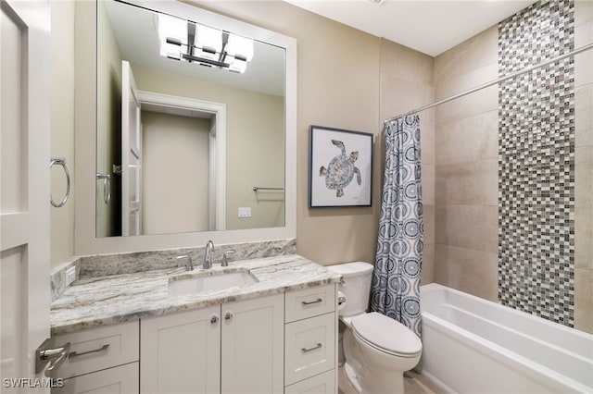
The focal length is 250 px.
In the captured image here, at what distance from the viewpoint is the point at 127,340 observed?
93 centimetres

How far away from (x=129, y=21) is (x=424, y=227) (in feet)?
9.06

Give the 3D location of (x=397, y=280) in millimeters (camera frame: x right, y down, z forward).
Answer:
(764, 637, 1893)

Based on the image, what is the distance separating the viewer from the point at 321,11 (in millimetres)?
1860

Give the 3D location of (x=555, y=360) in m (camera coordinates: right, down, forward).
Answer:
(1.66, 1.05, 1.59)

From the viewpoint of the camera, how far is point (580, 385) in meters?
1.20

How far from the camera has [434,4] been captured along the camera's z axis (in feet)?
5.91

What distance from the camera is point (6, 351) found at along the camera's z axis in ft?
1.64

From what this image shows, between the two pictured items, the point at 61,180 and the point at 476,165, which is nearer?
the point at 61,180

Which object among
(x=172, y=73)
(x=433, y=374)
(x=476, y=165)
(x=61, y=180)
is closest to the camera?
(x=61, y=180)

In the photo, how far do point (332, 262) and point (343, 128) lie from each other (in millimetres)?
1072

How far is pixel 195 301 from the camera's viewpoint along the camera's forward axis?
3.36ft

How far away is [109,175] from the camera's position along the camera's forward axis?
1.35 m

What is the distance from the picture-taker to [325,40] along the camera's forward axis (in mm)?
1915

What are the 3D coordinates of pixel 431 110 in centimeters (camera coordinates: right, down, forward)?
(134, -86, 248)

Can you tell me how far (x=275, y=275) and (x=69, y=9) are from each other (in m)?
1.67

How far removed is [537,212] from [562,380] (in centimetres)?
104

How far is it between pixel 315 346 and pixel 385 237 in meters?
1.05

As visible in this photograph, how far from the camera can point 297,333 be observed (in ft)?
4.10

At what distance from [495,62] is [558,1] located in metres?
0.44

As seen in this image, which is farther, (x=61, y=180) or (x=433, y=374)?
(x=433, y=374)

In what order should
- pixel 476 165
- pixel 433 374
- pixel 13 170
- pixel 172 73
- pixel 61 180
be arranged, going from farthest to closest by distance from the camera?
pixel 476 165 → pixel 433 374 → pixel 172 73 → pixel 61 180 → pixel 13 170

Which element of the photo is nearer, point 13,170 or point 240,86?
point 13,170
